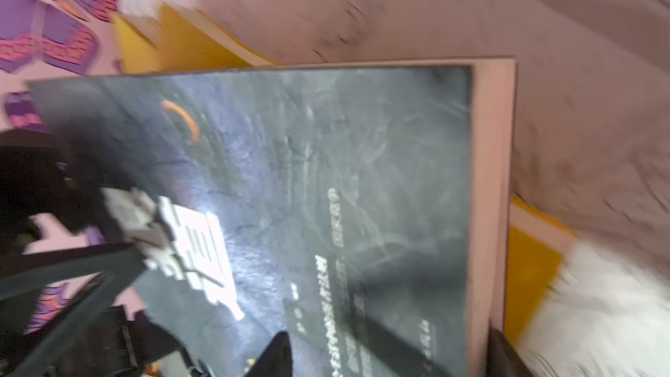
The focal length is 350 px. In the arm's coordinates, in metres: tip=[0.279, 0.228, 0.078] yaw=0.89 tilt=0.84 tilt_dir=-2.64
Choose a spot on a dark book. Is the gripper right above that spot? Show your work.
Dark book: at (304, 192)
Going straight down, the gripper lands at: (380, 352)
Offset right in the picture ≈ -0.019 m
Offset up in the picture ≈ 0.039 m
Picture right, in the arm's axes = (cos(yaw), sin(yaw)) = (cos(0.89), sin(0.89)) = (0.629, 0.777)
Picture up, in the arm's axes = (-sin(yaw), cos(yaw)) = (-0.777, 0.629)
Move = offset right × picture right + offset up × picture up = -0.019 × (0.629, 0.777) + 0.039 × (-0.777, 0.629) = (-0.042, 0.010) m
Goal = tip + move = (0.279, 0.228) + (-0.042, 0.010) = (0.237, 0.238) m
Distance to move = √((-0.042)² + 0.010²) = 0.043 m
Lined up (within 0.02 m)? 0.043 ≥ 0.02, so no
